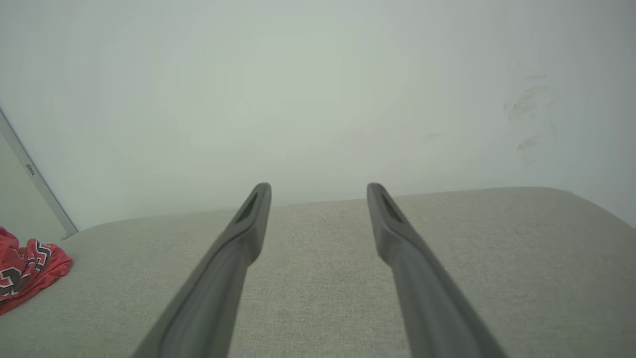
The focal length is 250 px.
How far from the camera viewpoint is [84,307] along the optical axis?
0.317 m

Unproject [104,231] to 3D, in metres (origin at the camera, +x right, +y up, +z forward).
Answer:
(-0.499, -0.128, 0.548)

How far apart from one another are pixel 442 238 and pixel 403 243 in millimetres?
293

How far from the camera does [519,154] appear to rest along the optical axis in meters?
0.534

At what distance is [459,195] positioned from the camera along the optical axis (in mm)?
425

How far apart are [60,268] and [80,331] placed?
0.194 metres

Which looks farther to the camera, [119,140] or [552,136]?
[119,140]

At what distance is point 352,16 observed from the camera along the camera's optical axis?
0.477 m

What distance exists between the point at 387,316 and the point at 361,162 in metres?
0.400

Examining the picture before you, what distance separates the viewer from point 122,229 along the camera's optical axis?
0.537m

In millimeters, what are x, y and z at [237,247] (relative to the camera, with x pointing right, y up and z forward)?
(-26, -23, 78)

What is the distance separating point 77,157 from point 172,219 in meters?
0.491

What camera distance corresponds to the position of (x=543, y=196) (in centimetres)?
38.6

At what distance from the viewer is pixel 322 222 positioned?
40.8 cm

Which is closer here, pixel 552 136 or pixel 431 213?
pixel 431 213

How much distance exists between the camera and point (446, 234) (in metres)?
0.331

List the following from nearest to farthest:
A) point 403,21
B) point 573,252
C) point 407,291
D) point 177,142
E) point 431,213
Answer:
1. point 407,291
2. point 573,252
3. point 431,213
4. point 403,21
5. point 177,142

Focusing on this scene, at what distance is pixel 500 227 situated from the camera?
12.86 inches

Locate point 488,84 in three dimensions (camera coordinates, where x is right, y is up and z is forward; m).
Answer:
(0.352, 0.191, 0.488)

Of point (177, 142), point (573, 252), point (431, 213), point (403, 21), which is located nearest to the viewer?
point (573, 252)

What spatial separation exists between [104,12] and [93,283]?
604mm

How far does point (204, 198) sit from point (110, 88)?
1.237 feet
